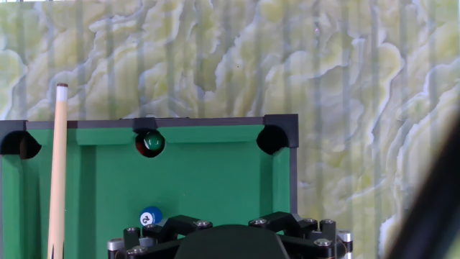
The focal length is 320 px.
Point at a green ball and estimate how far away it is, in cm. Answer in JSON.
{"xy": [154, 140], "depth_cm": 38.3}
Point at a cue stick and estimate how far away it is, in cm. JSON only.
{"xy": [56, 231], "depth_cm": 34.9}
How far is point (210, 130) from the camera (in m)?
0.362
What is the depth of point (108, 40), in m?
0.429
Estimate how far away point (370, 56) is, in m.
0.438
